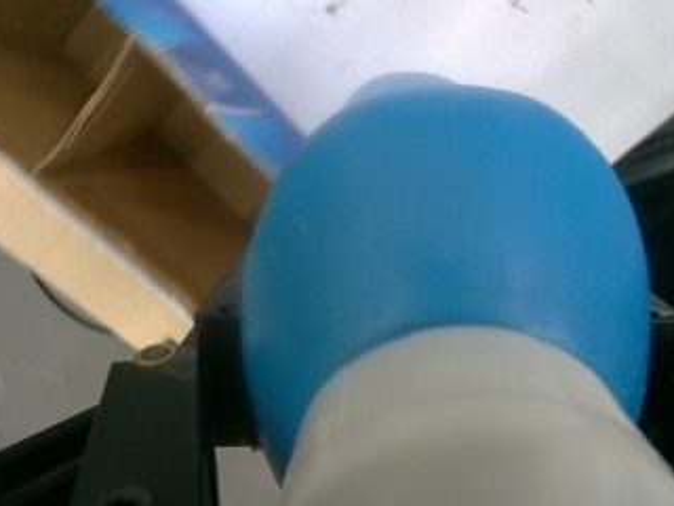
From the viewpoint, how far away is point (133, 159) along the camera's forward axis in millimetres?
355

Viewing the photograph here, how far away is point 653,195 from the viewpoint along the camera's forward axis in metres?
0.468

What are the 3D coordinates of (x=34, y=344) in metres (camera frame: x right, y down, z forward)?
(-0.848, 0.259, 1.343)

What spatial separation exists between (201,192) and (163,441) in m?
0.350

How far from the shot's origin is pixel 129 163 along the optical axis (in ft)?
1.129

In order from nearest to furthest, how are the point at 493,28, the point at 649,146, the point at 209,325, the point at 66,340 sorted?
the point at 209,325 → the point at 493,28 → the point at 649,146 → the point at 66,340

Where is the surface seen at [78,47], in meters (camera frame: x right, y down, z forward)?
(-0.212, -0.170, 0.391)

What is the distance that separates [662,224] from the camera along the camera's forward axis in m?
0.455

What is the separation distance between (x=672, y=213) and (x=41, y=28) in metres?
0.599

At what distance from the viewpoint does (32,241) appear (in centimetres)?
46.7

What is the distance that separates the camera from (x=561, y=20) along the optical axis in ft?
1.166

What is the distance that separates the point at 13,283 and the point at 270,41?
123.1cm

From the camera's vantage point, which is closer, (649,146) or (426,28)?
(426,28)

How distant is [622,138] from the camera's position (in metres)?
0.383

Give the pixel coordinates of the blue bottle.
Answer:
[449,243]

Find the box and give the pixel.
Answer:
(81, 159)

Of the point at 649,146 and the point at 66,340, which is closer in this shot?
the point at 649,146

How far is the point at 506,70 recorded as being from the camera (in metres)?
0.373

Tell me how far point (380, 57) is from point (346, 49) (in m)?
0.029
